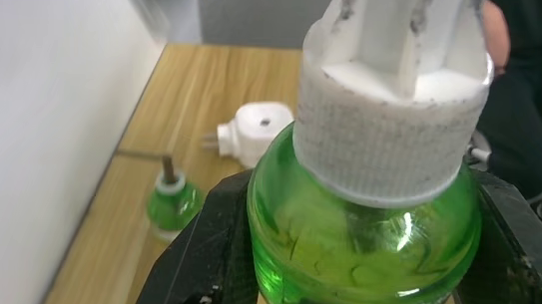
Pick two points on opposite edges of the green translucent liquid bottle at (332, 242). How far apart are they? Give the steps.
True size ≈ 3.8 cm
Endpoints: (249, 222), (463, 274)
Apparent size = √((463 − 249)² + (274 − 222)²) = 220 px
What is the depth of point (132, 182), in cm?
34.9
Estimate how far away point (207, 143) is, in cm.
39.6
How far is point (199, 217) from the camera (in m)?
0.069
